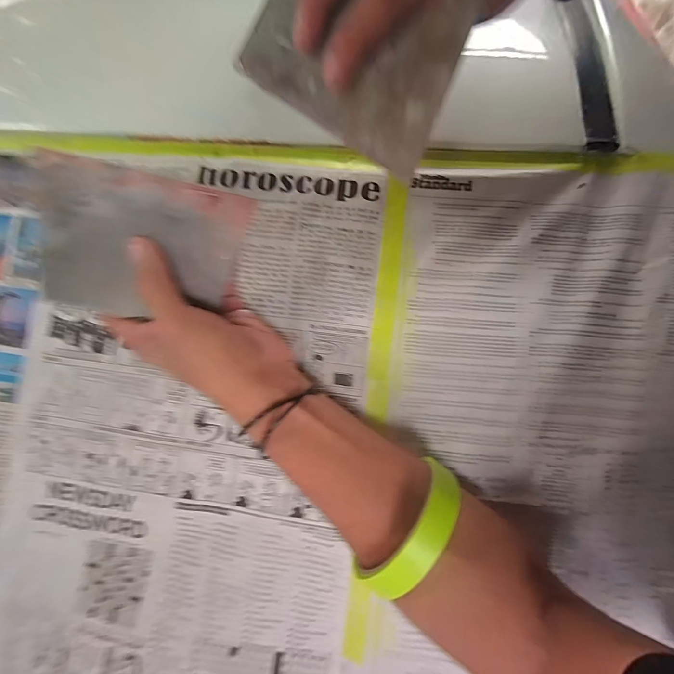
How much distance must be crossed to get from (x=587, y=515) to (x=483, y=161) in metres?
0.302

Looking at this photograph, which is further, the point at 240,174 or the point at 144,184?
the point at 240,174

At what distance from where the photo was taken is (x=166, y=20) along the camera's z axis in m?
0.816

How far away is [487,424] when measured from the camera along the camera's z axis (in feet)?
0.866

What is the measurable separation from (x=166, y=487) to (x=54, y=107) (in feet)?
3.370

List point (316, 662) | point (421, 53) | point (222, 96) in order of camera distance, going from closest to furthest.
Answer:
point (421, 53) → point (316, 662) → point (222, 96)

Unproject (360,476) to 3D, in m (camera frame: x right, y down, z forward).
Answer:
(0.015, 0.090, 0.212)

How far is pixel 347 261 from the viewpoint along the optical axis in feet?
0.927

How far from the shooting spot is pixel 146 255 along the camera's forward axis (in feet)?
0.690

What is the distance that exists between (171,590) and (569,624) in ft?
0.931

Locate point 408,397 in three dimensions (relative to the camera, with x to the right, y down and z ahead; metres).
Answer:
(0.060, 0.050, 0.273)

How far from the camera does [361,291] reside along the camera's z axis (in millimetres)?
282

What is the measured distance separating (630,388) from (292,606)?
322mm

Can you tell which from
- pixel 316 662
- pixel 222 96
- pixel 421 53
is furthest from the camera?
pixel 222 96

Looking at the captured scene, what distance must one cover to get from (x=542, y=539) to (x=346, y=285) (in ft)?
0.834

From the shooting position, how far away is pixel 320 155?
29.6cm

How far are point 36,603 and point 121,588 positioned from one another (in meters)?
0.078

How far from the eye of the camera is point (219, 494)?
0.908ft

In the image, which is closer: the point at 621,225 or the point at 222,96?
the point at 621,225

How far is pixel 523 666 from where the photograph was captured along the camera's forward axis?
0.585ft

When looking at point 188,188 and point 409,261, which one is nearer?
point 188,188

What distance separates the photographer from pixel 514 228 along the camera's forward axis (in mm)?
281

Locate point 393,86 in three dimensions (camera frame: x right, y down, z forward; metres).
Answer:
(0.037, -0.163, 0.213)
